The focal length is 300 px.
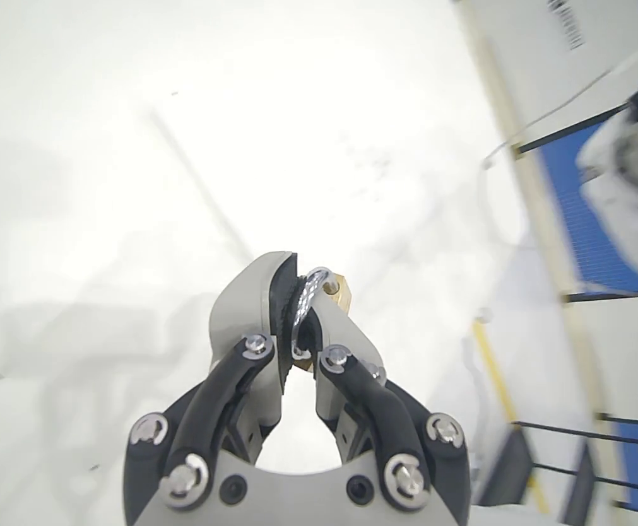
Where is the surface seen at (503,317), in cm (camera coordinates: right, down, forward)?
(125.0, 37.0, 205.8)

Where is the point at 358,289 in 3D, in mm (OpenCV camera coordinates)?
(37, 25, 287)

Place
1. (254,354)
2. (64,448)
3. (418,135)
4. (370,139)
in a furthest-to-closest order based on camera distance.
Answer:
(418,135) → (370,139) → (64,448) → (254,354)

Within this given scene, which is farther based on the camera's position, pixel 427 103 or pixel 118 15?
pixel 427 103

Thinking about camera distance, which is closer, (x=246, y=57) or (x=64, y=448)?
(x=64, y=448)

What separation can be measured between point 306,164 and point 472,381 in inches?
72.94

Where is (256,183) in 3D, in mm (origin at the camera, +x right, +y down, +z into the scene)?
(-48, -60, 232)

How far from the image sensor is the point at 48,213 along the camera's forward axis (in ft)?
0.482

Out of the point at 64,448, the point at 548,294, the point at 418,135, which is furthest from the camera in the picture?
the point at 548,294

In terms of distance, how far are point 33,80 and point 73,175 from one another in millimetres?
56

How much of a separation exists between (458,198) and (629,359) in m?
3.723

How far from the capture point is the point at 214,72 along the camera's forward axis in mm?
223

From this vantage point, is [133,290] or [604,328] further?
[604,328]

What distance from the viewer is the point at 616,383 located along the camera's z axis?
2.900m

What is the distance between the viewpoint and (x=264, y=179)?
0.237 metres

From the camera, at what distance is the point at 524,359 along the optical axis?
2186 mm

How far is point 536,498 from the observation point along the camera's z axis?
2.022 metres

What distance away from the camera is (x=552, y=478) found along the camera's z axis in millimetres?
2203

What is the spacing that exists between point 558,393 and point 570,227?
1446 mm

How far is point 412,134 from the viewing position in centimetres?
38.5

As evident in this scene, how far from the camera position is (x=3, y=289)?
0.130 m

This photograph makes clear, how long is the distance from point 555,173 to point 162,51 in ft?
10.609

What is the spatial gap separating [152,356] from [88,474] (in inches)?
2.66
